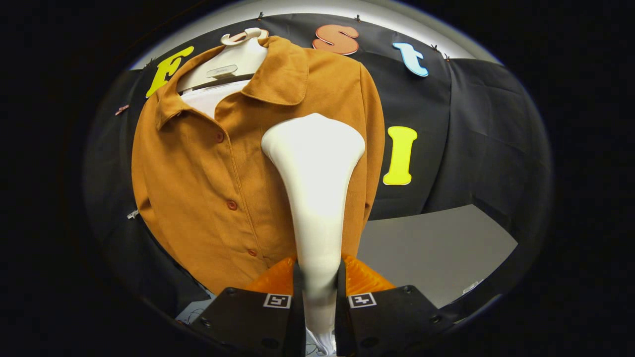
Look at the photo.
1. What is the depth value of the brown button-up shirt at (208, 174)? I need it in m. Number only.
0.162
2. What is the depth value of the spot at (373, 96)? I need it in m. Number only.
0.171
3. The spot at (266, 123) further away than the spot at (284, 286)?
Yes
